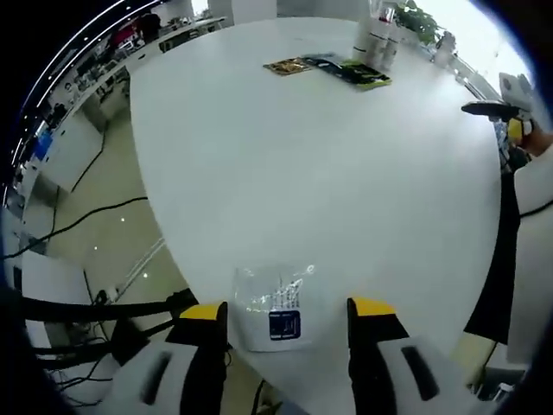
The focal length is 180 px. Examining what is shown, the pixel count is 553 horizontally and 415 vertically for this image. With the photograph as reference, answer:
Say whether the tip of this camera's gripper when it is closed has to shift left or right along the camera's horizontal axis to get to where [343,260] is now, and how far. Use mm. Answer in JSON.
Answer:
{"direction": "right", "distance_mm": 47}

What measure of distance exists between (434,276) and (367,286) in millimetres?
77

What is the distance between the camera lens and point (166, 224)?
5.66 inches

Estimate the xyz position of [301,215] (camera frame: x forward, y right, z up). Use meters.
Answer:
(0.144, 0.013, 0.003)

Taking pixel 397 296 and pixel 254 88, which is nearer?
pixel 397 296

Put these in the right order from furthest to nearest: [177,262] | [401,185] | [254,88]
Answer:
[254,88] → [401,185] → [177,262]

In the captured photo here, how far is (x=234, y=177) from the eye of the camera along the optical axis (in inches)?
6.17

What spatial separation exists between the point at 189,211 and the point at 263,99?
16.4 cm

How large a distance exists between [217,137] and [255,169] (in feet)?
0.217

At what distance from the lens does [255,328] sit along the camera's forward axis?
0.381 ft

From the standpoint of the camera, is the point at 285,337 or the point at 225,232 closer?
the point at 285,337

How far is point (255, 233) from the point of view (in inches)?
5.51

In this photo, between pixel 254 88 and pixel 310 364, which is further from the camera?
pixel 254 88

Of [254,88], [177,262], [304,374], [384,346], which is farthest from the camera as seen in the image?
[254,88]

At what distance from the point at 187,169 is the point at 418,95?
0.418 m

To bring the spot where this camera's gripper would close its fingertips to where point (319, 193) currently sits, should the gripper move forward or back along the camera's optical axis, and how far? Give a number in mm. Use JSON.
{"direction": "forward", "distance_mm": 26}

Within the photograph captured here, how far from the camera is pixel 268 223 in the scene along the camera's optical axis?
14.3cm

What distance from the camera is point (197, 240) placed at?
13.8 cm

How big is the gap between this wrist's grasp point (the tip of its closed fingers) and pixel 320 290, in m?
0.028

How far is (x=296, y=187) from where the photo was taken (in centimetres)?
15.3

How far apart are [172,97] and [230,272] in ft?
1.019

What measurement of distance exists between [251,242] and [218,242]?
28 millimetres

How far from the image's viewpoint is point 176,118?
0.636 ft

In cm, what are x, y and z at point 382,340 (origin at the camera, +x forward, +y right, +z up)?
(6.0, 4.4, -5.5)

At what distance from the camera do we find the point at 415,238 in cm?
13.6

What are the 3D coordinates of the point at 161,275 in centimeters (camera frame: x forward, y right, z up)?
(82.7, -70.3, -31.8)

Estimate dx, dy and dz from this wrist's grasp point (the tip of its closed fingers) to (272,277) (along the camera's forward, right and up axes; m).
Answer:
(0.005, -0.007, 0.008)
